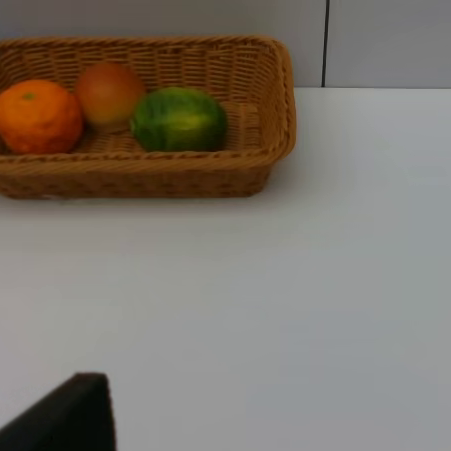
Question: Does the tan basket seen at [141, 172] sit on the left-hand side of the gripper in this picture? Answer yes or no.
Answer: yes

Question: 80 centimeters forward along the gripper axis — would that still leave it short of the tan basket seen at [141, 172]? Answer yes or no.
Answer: no

